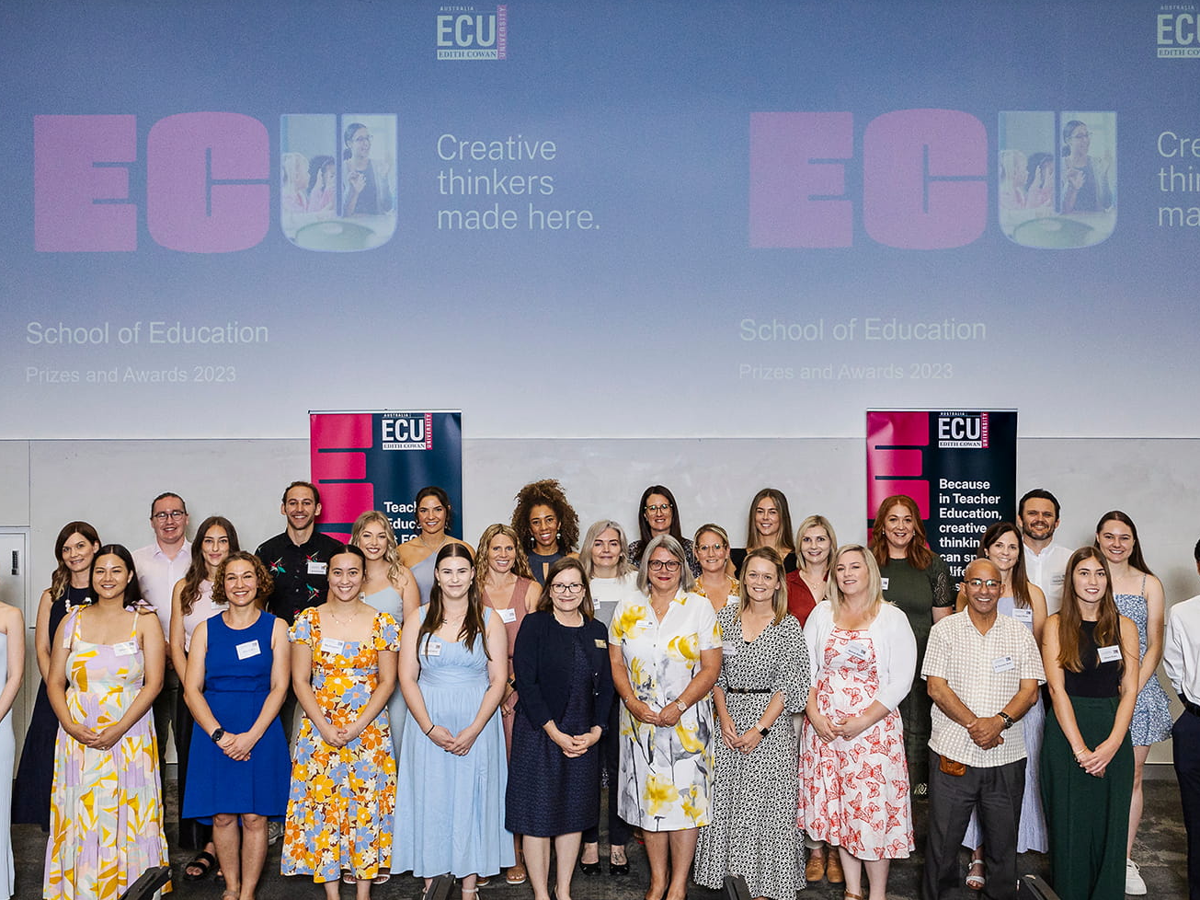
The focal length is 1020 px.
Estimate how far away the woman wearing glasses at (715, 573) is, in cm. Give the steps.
Endpoints: (708, 523), (717, 612)
Real size ~ 39.7 cm
Size in the image = sqrt((717 - 708)**2 + (612 - 523)**2) = 89 px
Distance = focal length * real size / size in the image = 1020 * 39.7 / 89 = 455.0 cm
